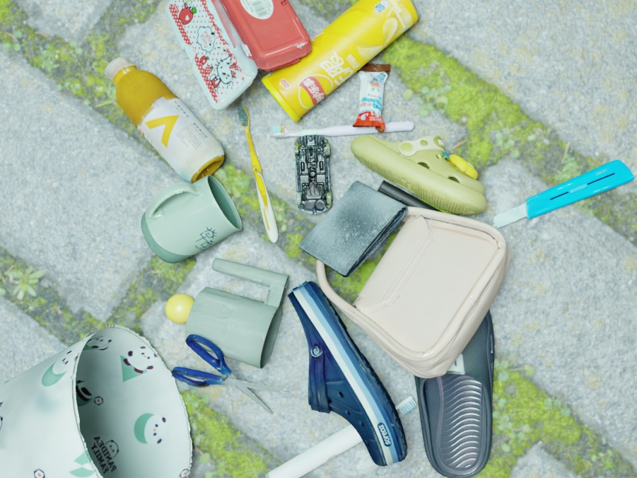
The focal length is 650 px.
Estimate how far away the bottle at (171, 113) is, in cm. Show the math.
Edges: (111, 61), (213, 173)
True size ≈ 20.0 cm
Size in pixels = √((213 − 111)² + (173 − 61)²) = 151 px
Depth = focal length × true size / size in pixels = 650 × 20.0 / 151 = 86.1 cm
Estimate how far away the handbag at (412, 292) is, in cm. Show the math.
Edges: (317, 259), (443, 374)
True size ≈ 21.2 cm
Size in pixels = √((443 − 317)² + (374 − 259)²) = 171 px
Depth = focal length × true size / size in pixels = 650 × 21.2 / 171 = 80.6 cm
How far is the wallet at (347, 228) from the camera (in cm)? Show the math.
Edges: (385, 194), (324, 263)
True size ≈ 11.7 cm
Size in pixels = √((385 − 324)² + (263 − 194)²) = 92 px
Depth = focal length × true size / size in pixels = 650 × 11.7 / 92 = 82.7 cm
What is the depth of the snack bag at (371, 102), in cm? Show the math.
Edges: (387, 63), (378, 132)
True size ≈ 9.1 cm
Size in pixels = √((387 − 378)² + (132 − 63)²) = 70 px
Depth = focal length × true size / size in pixels = 650 × 9.1 / 70 = 84.5 cm
